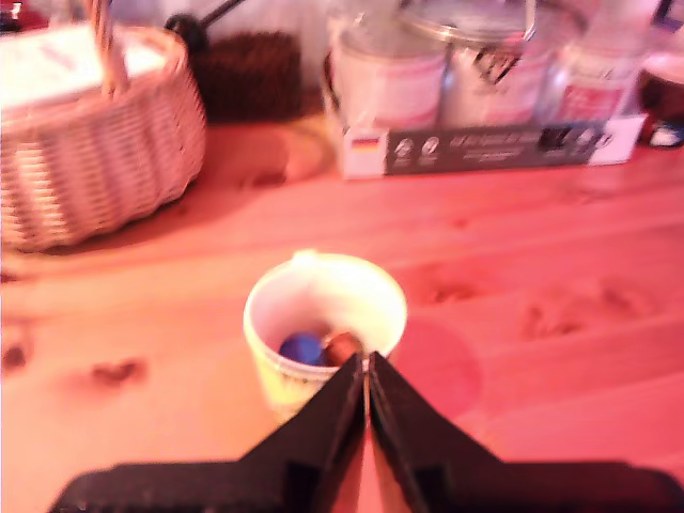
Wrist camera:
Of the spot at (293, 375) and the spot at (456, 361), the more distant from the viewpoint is the spot at (456, 361).
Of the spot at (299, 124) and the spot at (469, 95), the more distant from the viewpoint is the spot at (299, 124).
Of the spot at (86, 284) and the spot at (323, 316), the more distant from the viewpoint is the spot at (86, 284).
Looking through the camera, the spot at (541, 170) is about 509 mm away.
